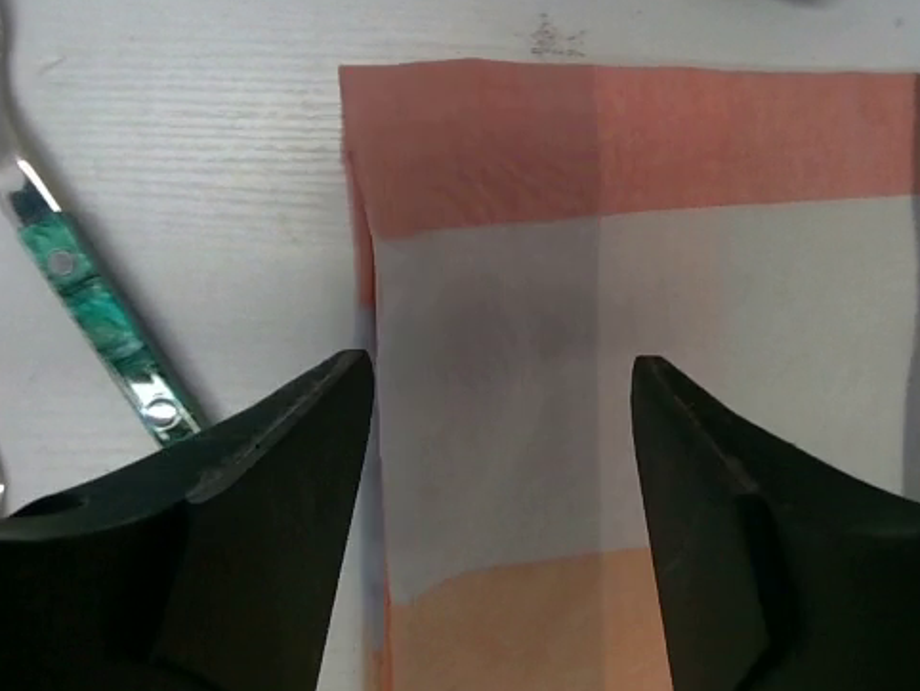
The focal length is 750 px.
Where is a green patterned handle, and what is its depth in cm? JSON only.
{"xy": [54, 245], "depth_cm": 18.7}
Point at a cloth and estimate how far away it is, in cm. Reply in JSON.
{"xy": [894, 264], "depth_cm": 23.3}
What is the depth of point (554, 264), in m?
0.22
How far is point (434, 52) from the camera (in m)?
0.20
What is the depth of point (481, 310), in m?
0.21
